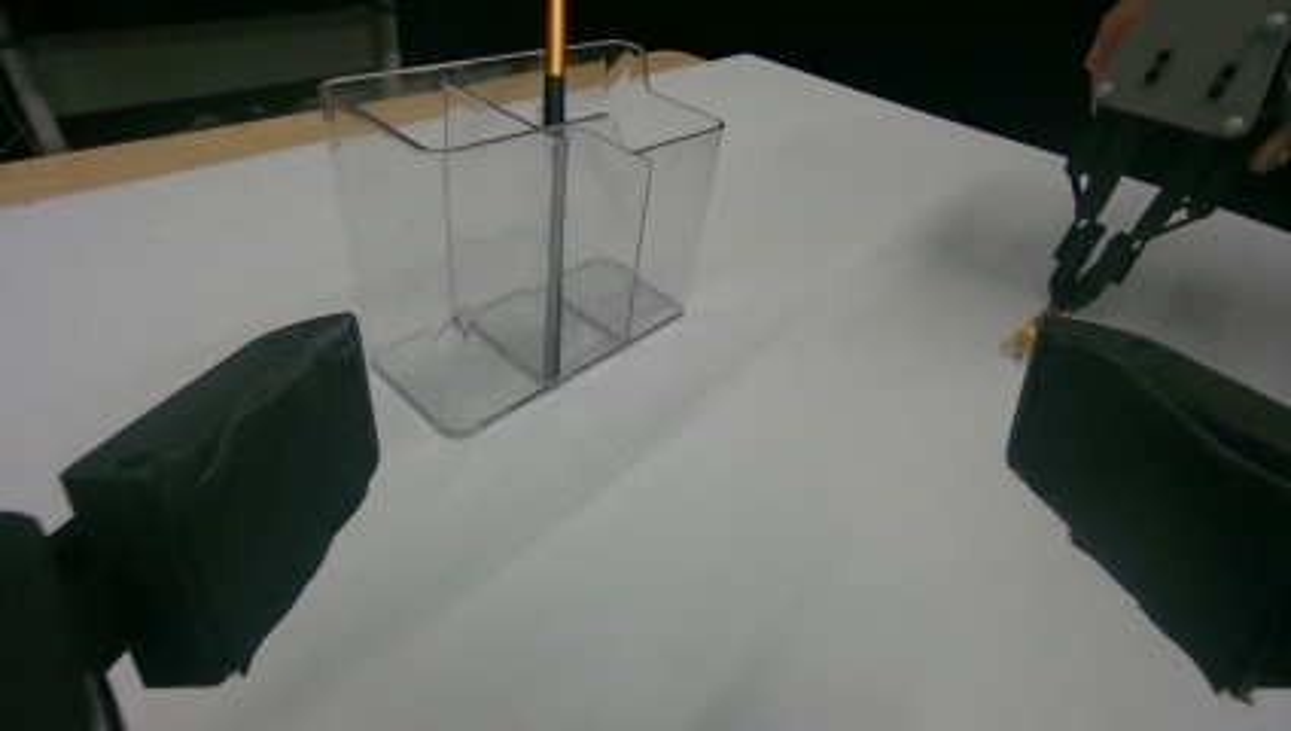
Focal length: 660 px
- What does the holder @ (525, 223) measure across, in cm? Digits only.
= 12.9
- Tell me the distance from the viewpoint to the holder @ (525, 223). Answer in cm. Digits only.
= 19.5
